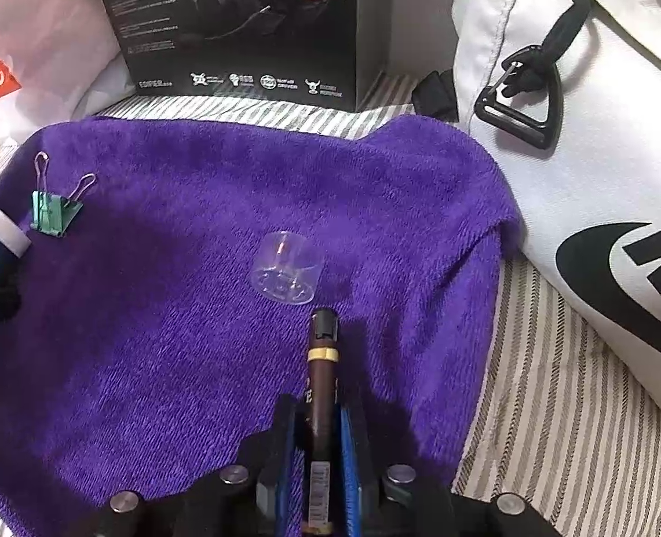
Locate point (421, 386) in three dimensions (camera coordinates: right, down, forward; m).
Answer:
(0.031, 0.040, 0.114)

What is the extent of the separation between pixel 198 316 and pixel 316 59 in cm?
17.8

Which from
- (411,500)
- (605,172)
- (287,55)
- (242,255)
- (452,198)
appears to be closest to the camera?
(411,500)

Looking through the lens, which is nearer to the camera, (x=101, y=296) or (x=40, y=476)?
(x=40, y=476)

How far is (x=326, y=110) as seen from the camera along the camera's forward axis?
0.783 ft

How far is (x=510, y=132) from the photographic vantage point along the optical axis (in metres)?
0.115

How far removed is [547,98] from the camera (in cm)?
10.1

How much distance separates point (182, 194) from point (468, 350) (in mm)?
164

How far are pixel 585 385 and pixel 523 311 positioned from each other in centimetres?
4.8

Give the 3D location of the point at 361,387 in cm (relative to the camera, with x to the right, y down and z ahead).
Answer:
(1.1, 4.3, 12.4)

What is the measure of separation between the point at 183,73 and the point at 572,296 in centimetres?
30.5

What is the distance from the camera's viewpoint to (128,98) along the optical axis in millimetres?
282

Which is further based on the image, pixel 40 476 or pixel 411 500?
pixel 40 476

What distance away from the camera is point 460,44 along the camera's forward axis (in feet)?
0.444

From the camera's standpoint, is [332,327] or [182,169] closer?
[332,327]

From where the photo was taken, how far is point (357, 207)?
0.162 metres

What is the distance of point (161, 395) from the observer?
4.95 inches

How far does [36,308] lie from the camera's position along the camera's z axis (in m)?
0.151

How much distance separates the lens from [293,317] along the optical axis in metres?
0.143

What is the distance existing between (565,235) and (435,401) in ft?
0.280

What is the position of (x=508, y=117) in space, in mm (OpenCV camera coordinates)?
(67, -59, 115)

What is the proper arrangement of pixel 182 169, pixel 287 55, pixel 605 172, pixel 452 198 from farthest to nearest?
pixel 287 55, pixel 182 169, pixel 452 198, pixel 605 172

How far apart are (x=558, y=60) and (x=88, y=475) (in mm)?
242
